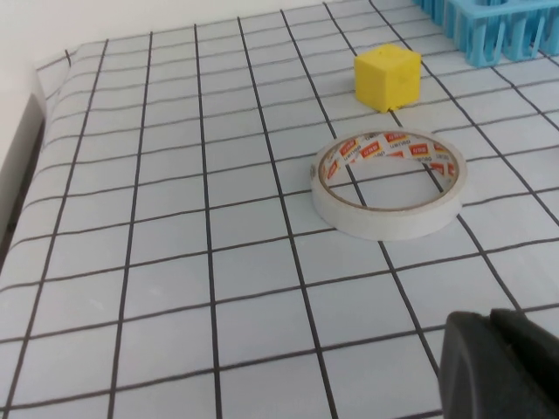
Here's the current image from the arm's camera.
I need to know which is nearer the camera, the surface at column 444, row 58 or the surface at column 147, row 353.
Answer: The surface at column 147, row 353.
Along the viewing direction, how far away is the surface at column 437, row 57?
Answer: 47.8cm.
Please give distance of the surface at column 444, row 58 from the surface at column 305, row 337.
Answer: 32.4cm.
The surface at column 147, row 228 or the surface at column 305, row 337, farther from camera?
Answer: The surface at column 147, row 228.
I'd like to know the distance between the surface at column 147, row 228 and the surface at column 360, row 203.
Answer: 13.6cm.
From where this photo was taken, how far away is the surface at column 337, row 118?
Answer: 41.8cm.
The surface at column 360, row 203 — depth?
Answer: 33.4cm.
Let me check the distance from the surface at column 337, row 118 to the surface at column 147, row 353.
Answer: 23.9cm.
